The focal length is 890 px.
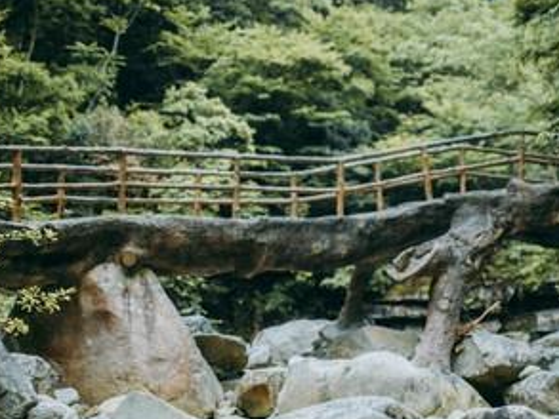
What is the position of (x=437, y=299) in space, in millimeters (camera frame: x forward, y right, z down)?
(14847, 2685, 1534)

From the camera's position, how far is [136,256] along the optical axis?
13224 millimetres

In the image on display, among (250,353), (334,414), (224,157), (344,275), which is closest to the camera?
(334,414)

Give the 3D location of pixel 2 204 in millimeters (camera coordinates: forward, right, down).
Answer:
(11525, -3498, -49)

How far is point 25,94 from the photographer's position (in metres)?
17.8

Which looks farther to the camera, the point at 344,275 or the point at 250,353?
the point at 344,275

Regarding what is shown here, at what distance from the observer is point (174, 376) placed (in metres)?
12.9

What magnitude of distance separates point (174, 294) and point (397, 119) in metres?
9.36

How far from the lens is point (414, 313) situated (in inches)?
887

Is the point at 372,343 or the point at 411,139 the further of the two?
the point at 411,139

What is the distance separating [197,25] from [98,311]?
1335 cm

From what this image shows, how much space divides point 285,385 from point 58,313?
11.6 feet

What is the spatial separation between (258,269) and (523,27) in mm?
8147

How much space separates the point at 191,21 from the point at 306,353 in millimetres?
10612

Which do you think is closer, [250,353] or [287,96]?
[250,353]

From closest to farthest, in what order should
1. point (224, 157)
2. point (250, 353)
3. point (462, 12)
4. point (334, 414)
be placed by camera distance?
point (334, 414), point (224, 157), point (250, 353), point (462, 12)

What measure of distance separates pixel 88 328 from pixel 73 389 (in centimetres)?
132

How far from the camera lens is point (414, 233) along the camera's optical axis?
1540 centimetres

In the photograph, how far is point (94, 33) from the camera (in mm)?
22564

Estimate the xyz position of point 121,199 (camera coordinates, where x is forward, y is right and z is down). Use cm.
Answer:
(1331, -233, -14)

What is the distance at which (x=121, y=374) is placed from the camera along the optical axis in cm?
1267

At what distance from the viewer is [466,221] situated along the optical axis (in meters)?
15.1

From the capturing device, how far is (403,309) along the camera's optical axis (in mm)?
22736
